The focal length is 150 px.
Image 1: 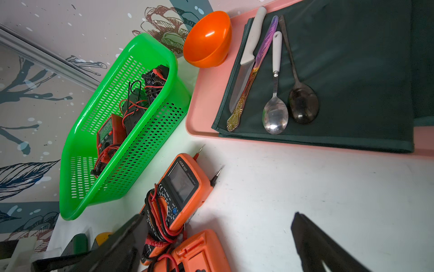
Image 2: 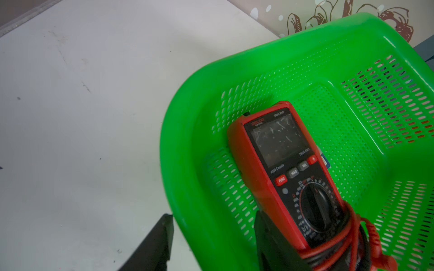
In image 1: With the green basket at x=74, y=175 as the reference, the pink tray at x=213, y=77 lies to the right in the picture.
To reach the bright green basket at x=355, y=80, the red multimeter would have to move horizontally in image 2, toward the right.
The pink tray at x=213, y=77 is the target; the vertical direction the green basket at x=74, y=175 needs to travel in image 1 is up.
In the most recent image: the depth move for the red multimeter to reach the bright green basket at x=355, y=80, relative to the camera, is farther
